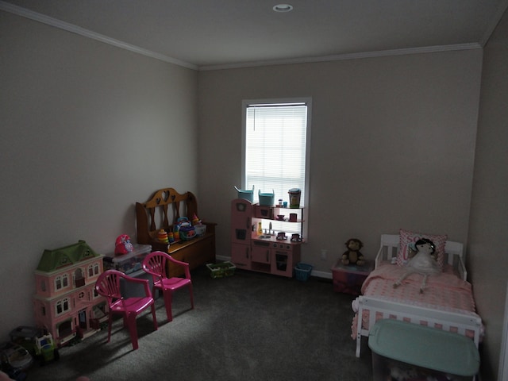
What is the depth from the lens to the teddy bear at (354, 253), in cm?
423.0
